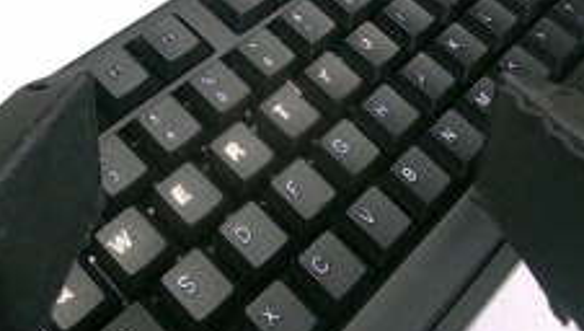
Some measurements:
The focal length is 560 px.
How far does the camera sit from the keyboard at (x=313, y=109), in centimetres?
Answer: 16.1 cm
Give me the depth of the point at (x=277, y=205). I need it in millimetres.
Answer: 148 mm
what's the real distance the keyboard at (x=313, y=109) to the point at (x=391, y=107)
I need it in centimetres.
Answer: 2.4 cm
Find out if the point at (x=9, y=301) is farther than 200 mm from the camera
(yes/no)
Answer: no
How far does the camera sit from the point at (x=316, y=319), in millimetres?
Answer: 136 mm
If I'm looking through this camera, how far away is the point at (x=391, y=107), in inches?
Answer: 6.6 in
